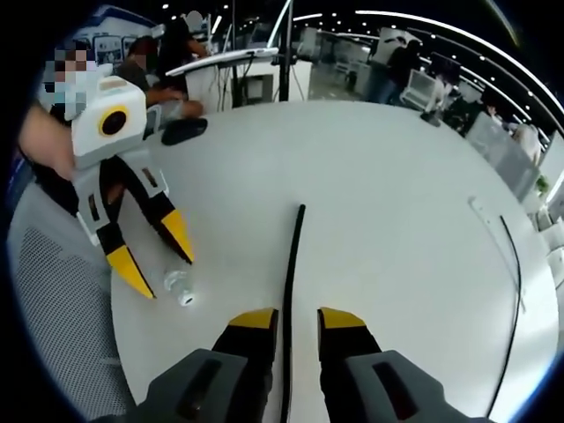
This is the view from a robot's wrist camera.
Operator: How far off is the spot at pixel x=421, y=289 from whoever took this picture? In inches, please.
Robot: Roughly 5.9 in.
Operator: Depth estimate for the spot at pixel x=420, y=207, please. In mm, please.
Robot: Roughly 222 mm.
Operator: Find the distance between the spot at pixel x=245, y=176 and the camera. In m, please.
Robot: Roughly 0.235 m.
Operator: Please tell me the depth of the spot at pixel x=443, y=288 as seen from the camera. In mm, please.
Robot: Roughly 148 mm.
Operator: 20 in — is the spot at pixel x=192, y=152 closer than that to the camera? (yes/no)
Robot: Yes.
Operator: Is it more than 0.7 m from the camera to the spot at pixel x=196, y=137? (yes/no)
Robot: No.
